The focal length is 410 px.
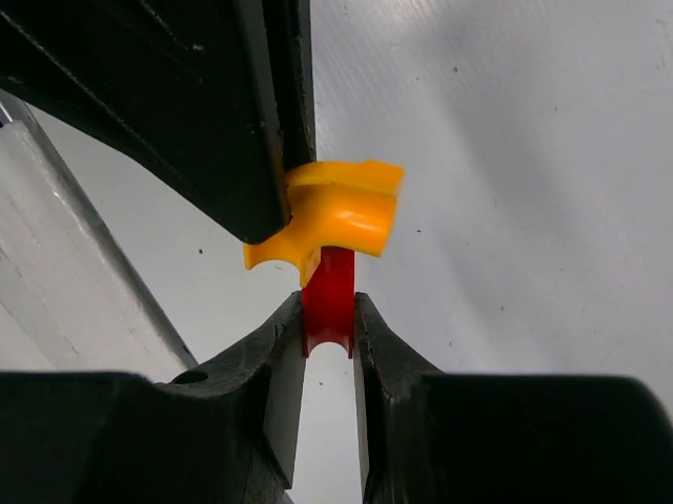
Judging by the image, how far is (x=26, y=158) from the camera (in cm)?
31.6

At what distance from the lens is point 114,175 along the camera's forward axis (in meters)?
0.311

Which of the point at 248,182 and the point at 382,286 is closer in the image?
the point at 248,182

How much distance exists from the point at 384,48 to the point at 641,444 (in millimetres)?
260

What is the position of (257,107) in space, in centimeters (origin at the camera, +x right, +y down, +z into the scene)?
(-1.4, -2.3, 6.7)

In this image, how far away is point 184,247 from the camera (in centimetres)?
31.6

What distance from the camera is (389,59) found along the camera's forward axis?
0.254 m

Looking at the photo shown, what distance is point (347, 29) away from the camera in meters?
0.254

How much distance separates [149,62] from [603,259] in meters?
0.281

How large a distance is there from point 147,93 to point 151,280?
0.293 m

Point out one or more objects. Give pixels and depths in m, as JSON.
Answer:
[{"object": "red brick", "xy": [329, 299], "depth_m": 0.124}]

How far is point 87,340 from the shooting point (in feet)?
1.165

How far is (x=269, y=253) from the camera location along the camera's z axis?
0.354ft

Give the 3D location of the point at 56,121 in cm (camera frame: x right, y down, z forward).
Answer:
(-21.7, -9.7, 30.8)

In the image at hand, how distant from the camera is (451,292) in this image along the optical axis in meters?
0.287

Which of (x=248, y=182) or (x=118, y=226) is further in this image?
(x=118, y=226)

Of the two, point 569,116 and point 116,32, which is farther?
point 569,116
